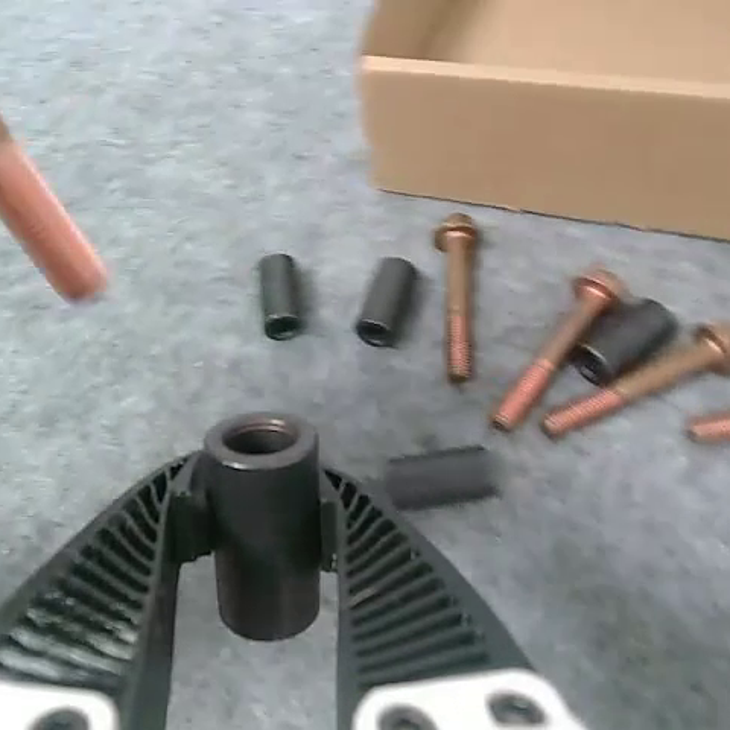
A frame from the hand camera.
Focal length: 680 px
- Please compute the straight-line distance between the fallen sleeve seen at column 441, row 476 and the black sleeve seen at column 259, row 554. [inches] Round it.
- 5 in
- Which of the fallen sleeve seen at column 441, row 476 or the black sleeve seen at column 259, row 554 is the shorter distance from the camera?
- The black sleeve
